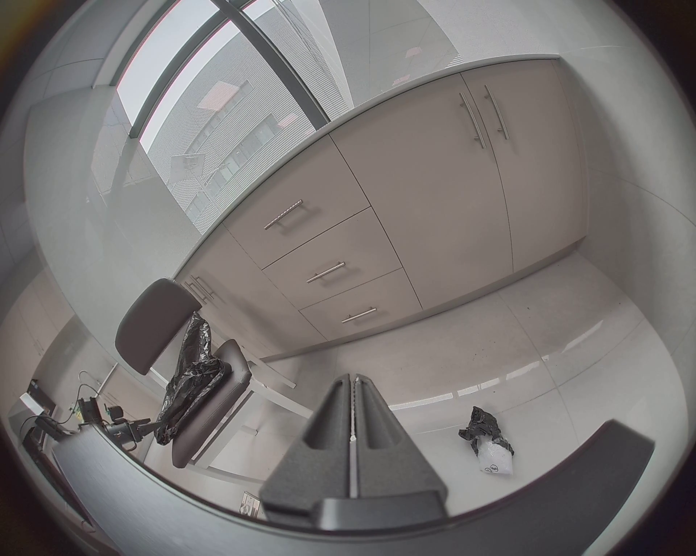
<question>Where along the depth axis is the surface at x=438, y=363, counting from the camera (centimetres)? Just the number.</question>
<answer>60.6</answer>
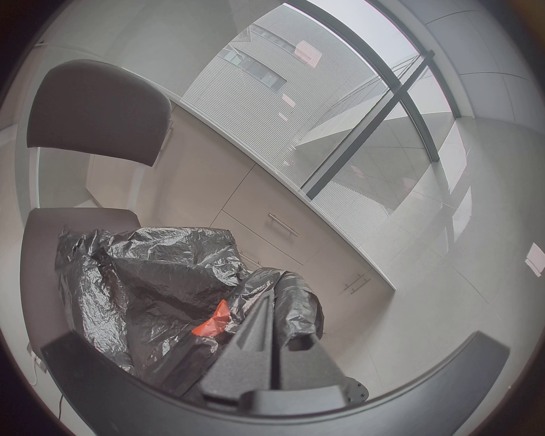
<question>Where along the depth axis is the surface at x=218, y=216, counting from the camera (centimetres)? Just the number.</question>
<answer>56.7</answer>
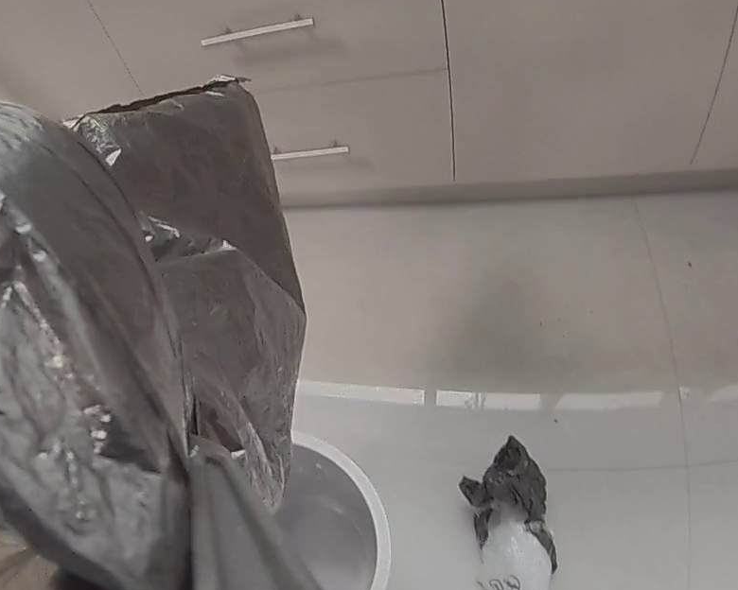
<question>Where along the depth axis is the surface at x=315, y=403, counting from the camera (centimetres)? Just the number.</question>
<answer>76.7</answer>
